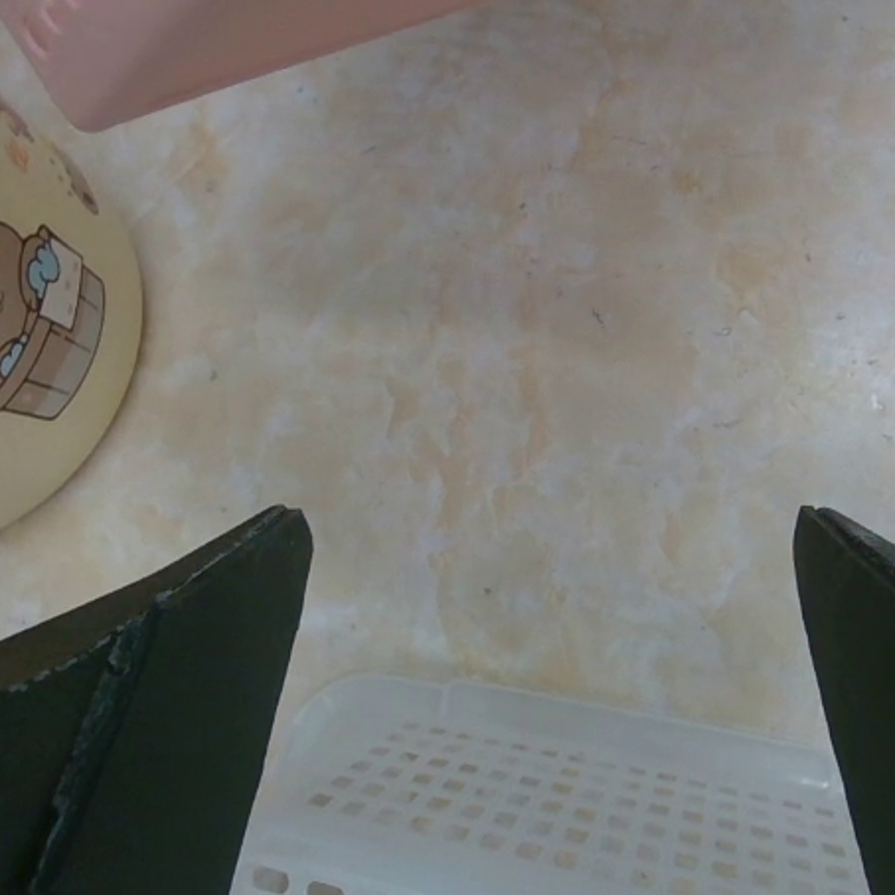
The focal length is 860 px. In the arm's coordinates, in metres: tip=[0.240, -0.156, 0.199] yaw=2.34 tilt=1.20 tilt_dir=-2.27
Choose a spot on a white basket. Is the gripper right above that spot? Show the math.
White basket: at (461, 787)
Where the gripper would land: (666, 621)
Gap right in the picture: about -0.059 m
Gap up in the picture: about -0.053 m
Picture right, in the arm's axes = (cos(yaw), sin(yaw)) = (cos(2.34), sin(2.34)) = (-0.696, 0.718)
Picture up, in the arm's axes = (-sin(yaw), cos(yaw)) = (-0.718, -0.696)
Move = gap right * picture right + gap up * picture up = -0.059 * (-0.696, 0.718) + (-0.053) * (-0.718, -0.696) = (0.079, -0.005) m
Target = tip + move = (0.240, -0.156) + (0.079, -0.005) = (0.319, -0.161) m
Distance to move = sqrt(0.079^2 + (-0.005)^2) = 0.079 m
Lined up (within 0.02 m)? 0.079 >= 0.02, so no
